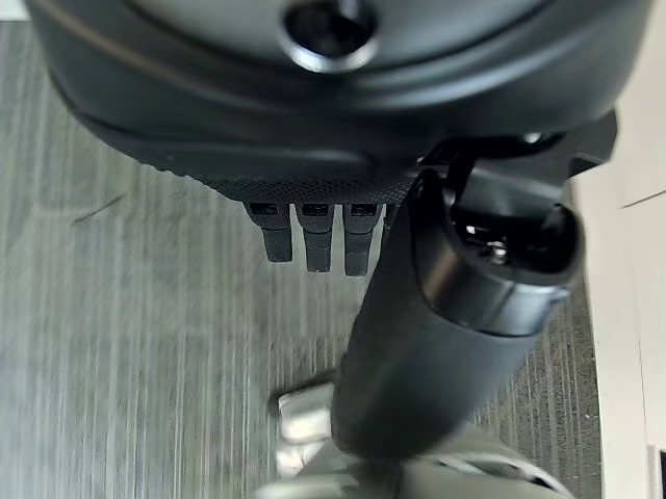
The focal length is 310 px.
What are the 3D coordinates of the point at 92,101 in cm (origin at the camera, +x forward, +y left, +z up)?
(5.6, 4.5, 2.8)

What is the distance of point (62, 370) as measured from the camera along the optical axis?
21.29 inches

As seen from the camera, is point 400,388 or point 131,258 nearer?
point 400,388

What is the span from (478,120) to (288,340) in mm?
567

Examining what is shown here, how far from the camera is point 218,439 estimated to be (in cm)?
56.0

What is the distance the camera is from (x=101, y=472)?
0.536 metres

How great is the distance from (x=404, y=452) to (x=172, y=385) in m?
0.585

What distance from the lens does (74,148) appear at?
0.541m

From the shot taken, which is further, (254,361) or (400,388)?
(254,361)

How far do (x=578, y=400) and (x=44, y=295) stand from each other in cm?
100.3

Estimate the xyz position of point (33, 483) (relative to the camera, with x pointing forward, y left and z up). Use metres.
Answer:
(0.522, 0.531, -0.376)

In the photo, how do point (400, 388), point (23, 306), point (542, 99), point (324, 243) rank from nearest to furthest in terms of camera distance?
point (542, 99), point (400, 388), point (324, 243), point (23, 306)

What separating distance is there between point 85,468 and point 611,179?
3.445ft

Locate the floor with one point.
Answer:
(135, 311)

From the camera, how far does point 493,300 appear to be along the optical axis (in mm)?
63

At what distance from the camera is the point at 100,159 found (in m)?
0.545

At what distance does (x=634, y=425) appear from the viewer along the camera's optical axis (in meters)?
0.535

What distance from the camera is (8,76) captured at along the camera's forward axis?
53.8 centimetres
